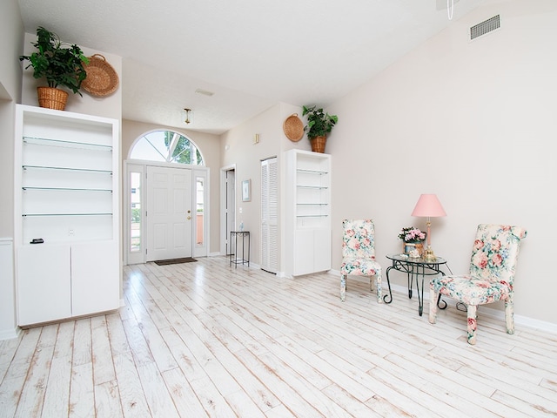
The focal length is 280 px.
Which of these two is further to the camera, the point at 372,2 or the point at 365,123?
the point at 365,123

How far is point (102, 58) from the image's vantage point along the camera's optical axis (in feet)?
10.2

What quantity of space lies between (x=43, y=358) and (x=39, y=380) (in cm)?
34

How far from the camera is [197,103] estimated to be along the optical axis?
4789 millimetres

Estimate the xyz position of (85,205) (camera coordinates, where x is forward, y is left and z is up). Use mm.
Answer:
(3049, 2113, 43)

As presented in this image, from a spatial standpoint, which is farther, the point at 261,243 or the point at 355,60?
the point at 261,243

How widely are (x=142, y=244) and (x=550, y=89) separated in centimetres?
654

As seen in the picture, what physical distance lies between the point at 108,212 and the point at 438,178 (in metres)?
3.90

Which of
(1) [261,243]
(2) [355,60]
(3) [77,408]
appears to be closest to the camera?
(3) [77,408]

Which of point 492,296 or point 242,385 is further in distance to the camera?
point 492,296

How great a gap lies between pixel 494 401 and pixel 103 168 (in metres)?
3.92

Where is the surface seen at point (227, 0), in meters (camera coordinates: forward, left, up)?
(2.64, 0.48, 1.98)

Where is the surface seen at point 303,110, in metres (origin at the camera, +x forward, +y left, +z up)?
(4.86, -0.43, 1.73)

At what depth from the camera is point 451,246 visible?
329 cm

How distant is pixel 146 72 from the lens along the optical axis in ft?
12.3

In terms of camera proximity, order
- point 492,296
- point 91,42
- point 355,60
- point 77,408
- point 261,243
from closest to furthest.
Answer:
point 77,408 < point 492,296 < point 91,42 < point 355,60 < point 261,243

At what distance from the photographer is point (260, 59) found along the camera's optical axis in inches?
140

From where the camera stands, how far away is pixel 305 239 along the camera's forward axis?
179 inches

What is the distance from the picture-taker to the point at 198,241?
6.58 meters

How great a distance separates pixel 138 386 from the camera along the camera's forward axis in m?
1.79

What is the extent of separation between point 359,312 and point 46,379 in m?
2.74

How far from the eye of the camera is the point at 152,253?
5930mm

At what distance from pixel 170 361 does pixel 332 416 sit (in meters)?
1.24
